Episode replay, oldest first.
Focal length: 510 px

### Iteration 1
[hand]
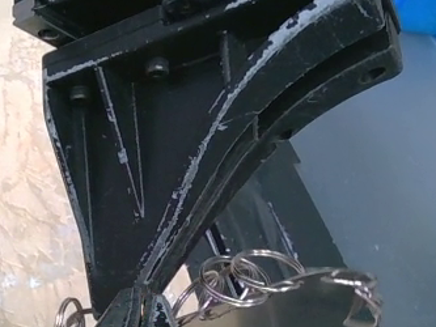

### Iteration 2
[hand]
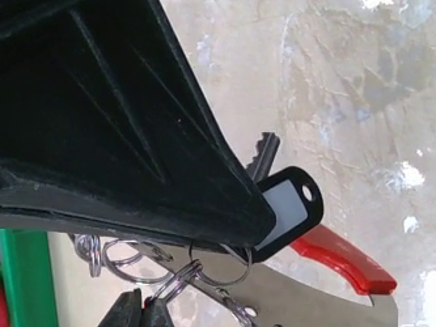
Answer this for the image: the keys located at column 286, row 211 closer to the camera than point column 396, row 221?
Yes
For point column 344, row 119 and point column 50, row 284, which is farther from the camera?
Point column 50, row 284
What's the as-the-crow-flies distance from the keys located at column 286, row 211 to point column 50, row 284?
40.8 centimetres
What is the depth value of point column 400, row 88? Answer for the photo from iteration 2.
33.4 centimetres
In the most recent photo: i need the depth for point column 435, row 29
32.3 centimetres
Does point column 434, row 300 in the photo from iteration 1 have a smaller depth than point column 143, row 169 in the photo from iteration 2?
No
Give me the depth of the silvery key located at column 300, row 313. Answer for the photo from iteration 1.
19.5 centimetres
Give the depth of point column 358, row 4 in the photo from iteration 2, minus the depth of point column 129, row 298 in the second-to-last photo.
21.3 centimetres
